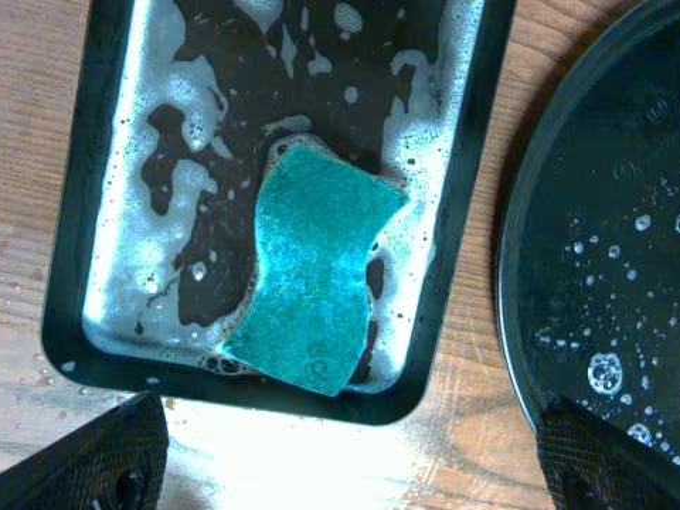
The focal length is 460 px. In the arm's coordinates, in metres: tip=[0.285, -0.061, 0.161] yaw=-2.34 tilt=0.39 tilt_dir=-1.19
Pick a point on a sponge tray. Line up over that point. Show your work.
Sponge tray: at (64, 305)
Where the gripper would land: (306, 293)
Gap right in the picture ≈ -0.118 m
Gap up in the picture ≈ -0.006 m
Picture right, in the arm's axes = (cos(yaw), sin(yaw)) = (cos(-2.34), sin(-2.34)) = (-0.696, -0.718)
Picture up, in the arm's axes = (-sin(yaw), cos(yaw)) = (0.718, -0.696)
Move = gap right × picture right + gap up × picture up = -0.118 × (-0.696, -0.718) + (-0.006) × (0.718, -0.696) = (0.078, 0.089) m
Goal = tip + move = (0.285, -0.061) + (0.078, 0.089) = (0.363, 0.028) m
Distance to move = √(0.078² + 0.089²) = 0.118 m
Lined up already (within 0.02 m)? 0.118 ≥ 0.02, so no
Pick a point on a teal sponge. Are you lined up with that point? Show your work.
Teal sponge: at (315, 269)
Where the gripper would land: (306, 293)
Gap right in the picture ≈ 0.004 m
Gap up in the picture ≈ 0.013 m
Picture right, in the arm's axes = (cos(yaw), sin(yaw)) = (cos(-2.34), sin(-2.34)) = (-0.696, -0.718)
Picture up, in the arm's axes = (-sin(yaw), cos(yaw)) = (0.718, -0.696)
Move = gap right × picture right + gap up × picture up = 0.004 × (-0.696, -0.718) + 0.013 × (0.718, -0.696) = (0.007, -0.012) m
Goal = tip + move = (0.285, -0.061) + (0.007, -0.012) = (0.292, -0.073) m
Distance to move = √(0.007² + (-0.012)²) = 0.014 m
Lined up (within 0.02 m)? 0.014 < 0.02, so yes
